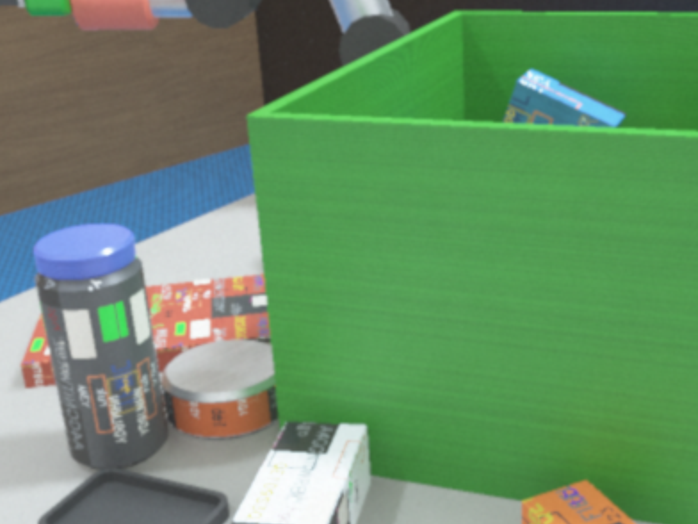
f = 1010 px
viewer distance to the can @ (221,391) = 25.7 in
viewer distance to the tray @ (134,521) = 22.9 in
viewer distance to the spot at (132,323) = 24.0 in
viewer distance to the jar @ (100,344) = 23.7 in
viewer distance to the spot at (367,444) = 23.4 in
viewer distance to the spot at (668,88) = 32.2 in
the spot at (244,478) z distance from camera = 24.4 in
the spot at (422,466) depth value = 23.4 in
